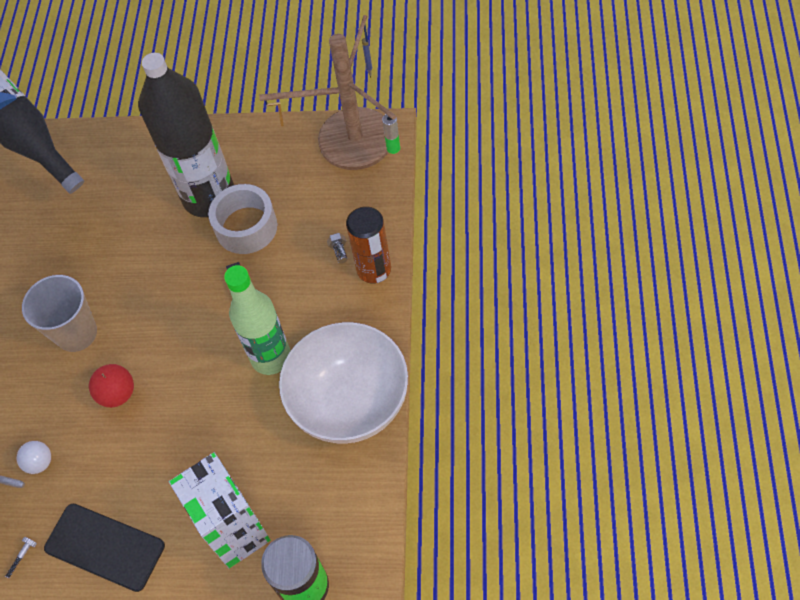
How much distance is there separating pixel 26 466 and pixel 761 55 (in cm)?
191.3

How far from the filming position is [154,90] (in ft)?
4.644

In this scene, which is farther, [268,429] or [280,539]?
[268,429]

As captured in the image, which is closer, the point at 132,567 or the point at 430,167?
the point at 132,567

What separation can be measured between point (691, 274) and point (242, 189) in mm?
1059

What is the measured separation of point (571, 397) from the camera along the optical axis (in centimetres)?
209.6

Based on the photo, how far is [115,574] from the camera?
1.367 metres

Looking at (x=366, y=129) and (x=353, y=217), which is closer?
(x=353, y=217)

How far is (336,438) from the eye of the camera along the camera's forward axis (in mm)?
1371

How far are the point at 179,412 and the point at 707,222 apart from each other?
1.302 meters

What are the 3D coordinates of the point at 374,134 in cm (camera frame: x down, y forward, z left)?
(-26.7, 168.0, 4.1)

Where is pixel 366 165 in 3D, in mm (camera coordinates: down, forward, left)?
(-214, 1656, 53)

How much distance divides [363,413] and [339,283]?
218 mm

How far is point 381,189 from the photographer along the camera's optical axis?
164.3 cm

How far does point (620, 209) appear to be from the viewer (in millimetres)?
2304

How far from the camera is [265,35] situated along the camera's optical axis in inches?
103.99

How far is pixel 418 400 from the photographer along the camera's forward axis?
2.119m
